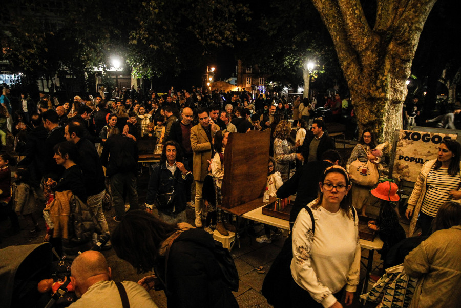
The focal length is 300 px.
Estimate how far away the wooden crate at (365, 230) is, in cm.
350.4
